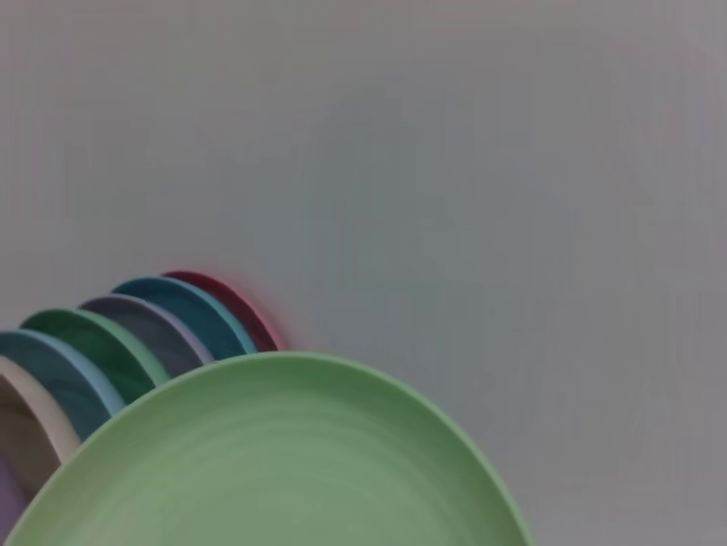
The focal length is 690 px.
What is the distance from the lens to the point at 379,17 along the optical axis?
15.51 inches

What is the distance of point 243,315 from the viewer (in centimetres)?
46.7

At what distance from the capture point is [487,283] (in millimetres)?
411

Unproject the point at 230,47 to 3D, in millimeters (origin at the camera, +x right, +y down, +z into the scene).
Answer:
(-88, -142, 434)

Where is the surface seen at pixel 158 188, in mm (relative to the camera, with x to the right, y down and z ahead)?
(-149, -60, 483)

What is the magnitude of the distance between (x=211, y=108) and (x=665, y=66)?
0.891ft

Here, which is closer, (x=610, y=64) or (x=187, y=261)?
(x=610, y=64)

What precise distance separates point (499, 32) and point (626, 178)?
0.103 m

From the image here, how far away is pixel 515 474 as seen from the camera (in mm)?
431

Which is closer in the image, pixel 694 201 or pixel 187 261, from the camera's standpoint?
pixel 694 201

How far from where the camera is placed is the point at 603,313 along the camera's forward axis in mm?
388

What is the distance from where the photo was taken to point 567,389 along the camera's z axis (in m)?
0.407

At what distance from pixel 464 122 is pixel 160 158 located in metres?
0.215

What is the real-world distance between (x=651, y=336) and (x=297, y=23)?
272 mm

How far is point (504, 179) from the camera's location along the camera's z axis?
39.1 centimetres

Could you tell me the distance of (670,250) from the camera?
36.3cm

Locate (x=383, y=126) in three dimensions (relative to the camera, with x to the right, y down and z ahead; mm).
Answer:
(7, -88, 411)

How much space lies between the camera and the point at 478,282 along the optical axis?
16.26 inches

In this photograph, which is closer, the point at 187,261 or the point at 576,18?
the point at 576,18

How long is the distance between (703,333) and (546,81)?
0.157 m

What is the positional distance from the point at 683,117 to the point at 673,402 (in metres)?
0.153
